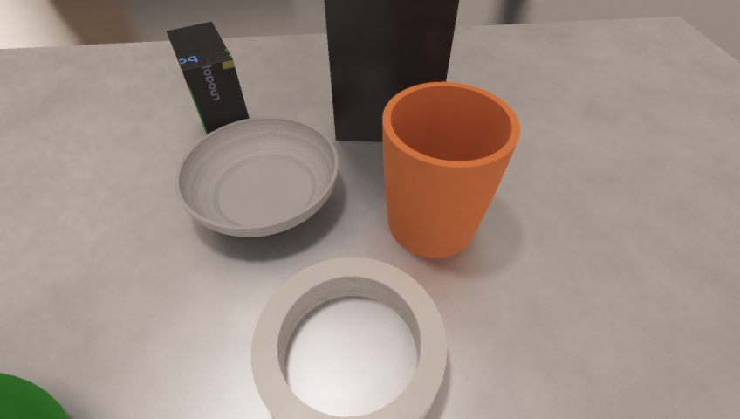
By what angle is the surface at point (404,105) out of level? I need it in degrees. 88 degrees
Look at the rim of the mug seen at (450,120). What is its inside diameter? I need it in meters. 0.067 m
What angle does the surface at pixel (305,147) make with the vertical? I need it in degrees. 44 degrees
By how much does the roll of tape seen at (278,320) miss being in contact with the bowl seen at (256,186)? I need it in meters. 0.033 m
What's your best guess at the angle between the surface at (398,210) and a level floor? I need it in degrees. 85 degrees
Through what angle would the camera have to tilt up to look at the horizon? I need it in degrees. 50 degrees
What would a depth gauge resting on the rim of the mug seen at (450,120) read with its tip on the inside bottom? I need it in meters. 0.084 m
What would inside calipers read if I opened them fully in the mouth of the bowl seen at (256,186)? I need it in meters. 0.108 m
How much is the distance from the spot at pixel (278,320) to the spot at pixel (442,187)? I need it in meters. 0.115 m
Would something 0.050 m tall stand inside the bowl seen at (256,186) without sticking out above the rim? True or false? false
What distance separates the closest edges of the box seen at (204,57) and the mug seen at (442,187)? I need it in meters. 0.125 m
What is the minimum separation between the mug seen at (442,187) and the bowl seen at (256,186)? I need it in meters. 0.035 m
